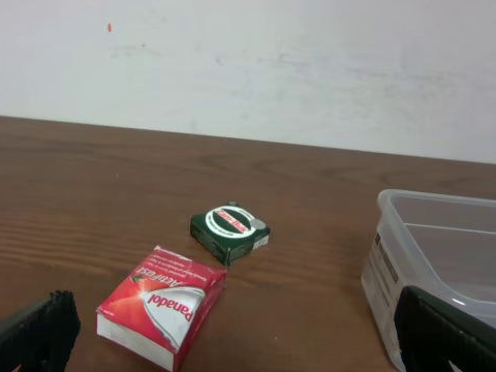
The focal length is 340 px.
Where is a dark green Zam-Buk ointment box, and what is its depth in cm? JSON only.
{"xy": [227, 230], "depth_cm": 34.8}
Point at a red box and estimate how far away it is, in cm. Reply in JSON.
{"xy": [154, 311], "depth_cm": 24.6}
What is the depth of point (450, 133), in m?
0.60
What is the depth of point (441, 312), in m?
0.07
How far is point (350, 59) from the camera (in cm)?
54.3
